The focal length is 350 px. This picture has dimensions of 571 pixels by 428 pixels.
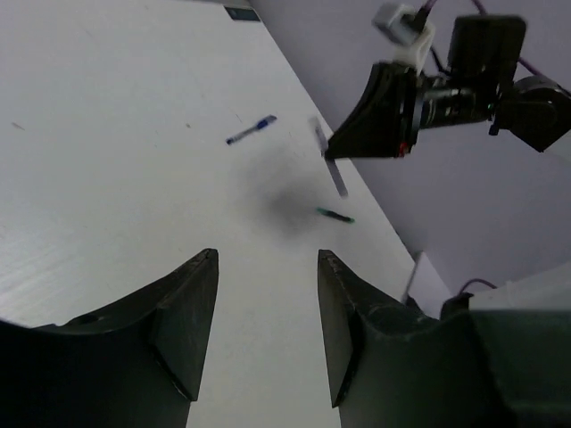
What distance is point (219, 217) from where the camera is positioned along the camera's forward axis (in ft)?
1.53

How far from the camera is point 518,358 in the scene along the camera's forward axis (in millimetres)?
31

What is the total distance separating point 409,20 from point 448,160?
486 millimetres

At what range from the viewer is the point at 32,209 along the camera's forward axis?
12.39 inches

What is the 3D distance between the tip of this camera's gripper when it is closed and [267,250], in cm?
35.9

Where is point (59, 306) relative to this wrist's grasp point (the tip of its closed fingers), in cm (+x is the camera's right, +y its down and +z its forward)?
(-18.5, 6.0, 15.1)

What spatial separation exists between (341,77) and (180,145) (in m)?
0.48

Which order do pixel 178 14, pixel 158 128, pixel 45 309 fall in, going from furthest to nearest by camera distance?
1. pixel 178 14
2. pixel 158 128
3. pixel 45 309

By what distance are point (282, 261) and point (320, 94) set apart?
488mm

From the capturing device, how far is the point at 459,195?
0.79 meters

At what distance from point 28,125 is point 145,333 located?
36.5cm

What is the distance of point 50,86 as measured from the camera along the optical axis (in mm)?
371

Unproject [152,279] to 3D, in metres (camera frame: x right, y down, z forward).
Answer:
(-0.134, 0.066, 0.369)

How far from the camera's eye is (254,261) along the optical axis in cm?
48.1

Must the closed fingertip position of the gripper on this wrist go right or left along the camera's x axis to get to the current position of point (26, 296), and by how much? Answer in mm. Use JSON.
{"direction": "left", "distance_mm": 204}

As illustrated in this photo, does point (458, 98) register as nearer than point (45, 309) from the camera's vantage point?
No

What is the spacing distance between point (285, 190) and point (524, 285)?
389 millimetres

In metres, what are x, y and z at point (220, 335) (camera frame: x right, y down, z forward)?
(-0.066, 0.135, 0.399)

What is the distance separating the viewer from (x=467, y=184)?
0.77 m

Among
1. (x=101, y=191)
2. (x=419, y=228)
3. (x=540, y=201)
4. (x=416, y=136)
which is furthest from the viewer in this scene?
(x=419, y=228)

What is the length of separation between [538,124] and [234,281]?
389 millimetres

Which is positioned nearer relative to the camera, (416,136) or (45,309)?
(45,309)

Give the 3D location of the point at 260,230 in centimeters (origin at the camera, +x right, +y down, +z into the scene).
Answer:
(-2.6, 1.9, 51.2)

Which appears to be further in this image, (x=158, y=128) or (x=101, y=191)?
(x=158, y=128)

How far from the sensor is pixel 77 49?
412 mm

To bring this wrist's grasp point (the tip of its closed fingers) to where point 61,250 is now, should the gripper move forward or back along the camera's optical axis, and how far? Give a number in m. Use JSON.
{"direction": "forward", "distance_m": 0.169}

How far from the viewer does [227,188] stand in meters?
0.50
